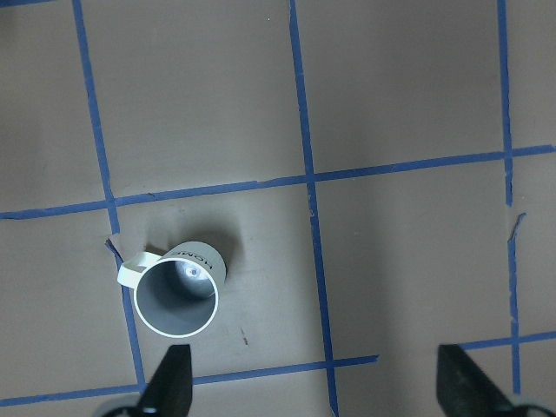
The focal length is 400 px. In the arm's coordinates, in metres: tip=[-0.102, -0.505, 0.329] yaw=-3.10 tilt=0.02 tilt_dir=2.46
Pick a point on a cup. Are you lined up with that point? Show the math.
Cup: pixel (178, 284)
Where the gripper would land: (286, 224)
Error right in the image ≈ -0.133 m
Error up in the image ≈ -0.074 m
Image right, in the arm's axes = (cos(yaw), sin(yaw)) = (cos(-3.10), sin(-3.10)) = (-0.999, -0.042)
Image up, in the arm's axes = (-sin(yaw), cos(yaw)) = (0.042, -0.999)
Move = error right × image right + error up × image up = -0.133 × (-0.999, -0.042) + (-0.074) × (0.042, -0.999) = (0.130, 0.080) m
New position = tip + move = (-0.102, -0.505) + (0.130, 0.080) = (0.028, -0.425) m
Length of the move = √(0.130² + 0.080²) = 0.153 m
Lined up (within 0.02 m)? 0.153 ≥ 0.02, so no
